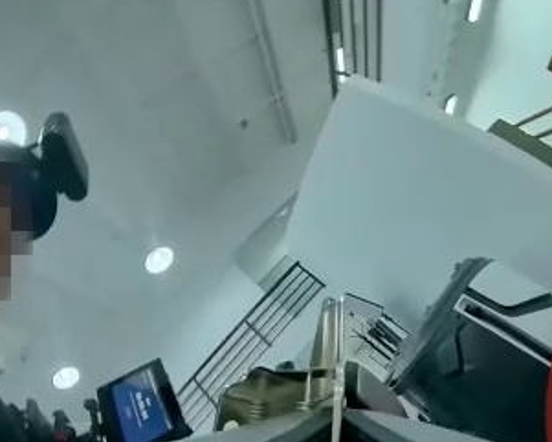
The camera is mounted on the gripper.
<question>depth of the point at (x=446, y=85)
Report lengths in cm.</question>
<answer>334.3</answer>
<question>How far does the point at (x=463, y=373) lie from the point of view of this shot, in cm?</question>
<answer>68.6</answer>
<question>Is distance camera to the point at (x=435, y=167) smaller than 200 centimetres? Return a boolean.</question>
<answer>true</answer>
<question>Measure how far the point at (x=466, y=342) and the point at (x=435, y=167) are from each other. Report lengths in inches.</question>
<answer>33.6</answer>
